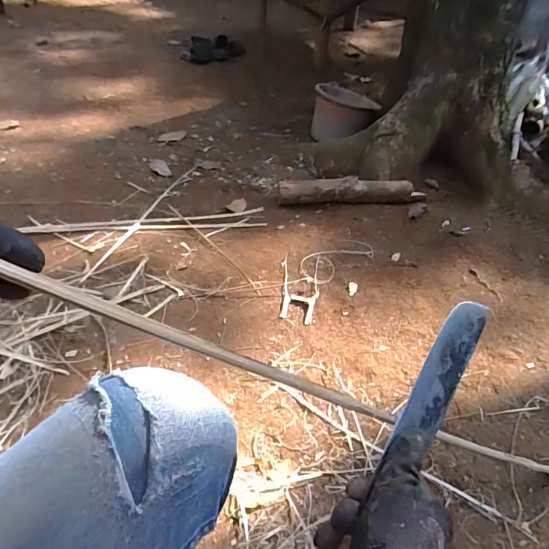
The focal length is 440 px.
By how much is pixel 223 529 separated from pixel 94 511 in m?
0.429

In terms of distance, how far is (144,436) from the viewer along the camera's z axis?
277mm

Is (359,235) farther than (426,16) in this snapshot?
No

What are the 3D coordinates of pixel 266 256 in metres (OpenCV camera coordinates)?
(-0.021, -0.045, 1.124)

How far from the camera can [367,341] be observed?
91.1 cm

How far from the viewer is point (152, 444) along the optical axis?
27.2 cm

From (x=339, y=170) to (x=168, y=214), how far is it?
2.102 feet

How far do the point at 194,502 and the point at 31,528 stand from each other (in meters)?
0.093

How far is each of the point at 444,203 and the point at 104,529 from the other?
138.2cm

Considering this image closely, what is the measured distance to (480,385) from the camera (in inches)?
32.02

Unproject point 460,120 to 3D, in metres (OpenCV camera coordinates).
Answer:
(0.647, -0.536, 1.531)

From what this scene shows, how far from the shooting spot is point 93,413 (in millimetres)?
289

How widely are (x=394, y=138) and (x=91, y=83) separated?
1399mm

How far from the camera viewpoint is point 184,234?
1.184 m

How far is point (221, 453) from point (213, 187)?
1209 mm

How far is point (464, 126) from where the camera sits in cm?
152.7

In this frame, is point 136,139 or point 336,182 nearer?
point 336,182

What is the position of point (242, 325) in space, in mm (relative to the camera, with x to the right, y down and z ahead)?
(-68, 108, 928)

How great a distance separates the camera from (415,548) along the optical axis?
10.90 inches

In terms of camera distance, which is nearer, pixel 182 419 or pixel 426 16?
pixel 182 419

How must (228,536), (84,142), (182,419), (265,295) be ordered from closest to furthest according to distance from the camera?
(182,419)
(228,536)
(265,295)
(84,142)

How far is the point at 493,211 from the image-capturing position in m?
1.346

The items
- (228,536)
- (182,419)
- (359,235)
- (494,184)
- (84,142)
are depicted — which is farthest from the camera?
(84,142)
